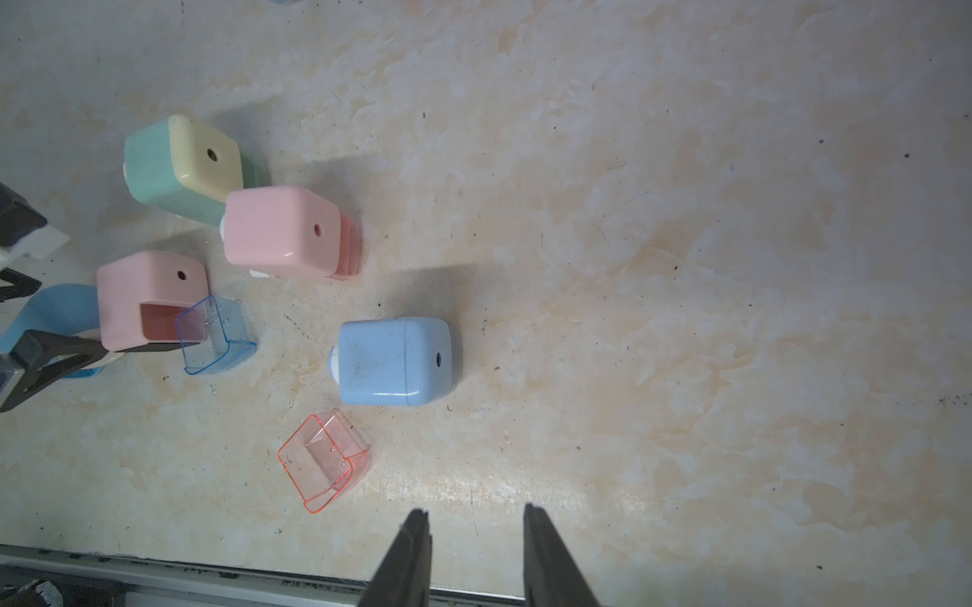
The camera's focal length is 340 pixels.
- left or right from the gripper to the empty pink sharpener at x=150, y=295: Left.
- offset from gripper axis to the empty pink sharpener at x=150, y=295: Left by 28 centimeters, down by 2 centimeters.
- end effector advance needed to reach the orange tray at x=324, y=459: 16 centimeters.
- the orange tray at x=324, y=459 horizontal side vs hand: Left.
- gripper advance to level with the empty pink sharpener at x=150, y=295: 20 centimeters.
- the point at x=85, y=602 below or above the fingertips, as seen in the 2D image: Below.
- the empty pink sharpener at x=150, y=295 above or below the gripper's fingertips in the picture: Above.
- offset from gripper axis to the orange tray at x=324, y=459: Left by 14 centimeters, down by 15 centimeters.
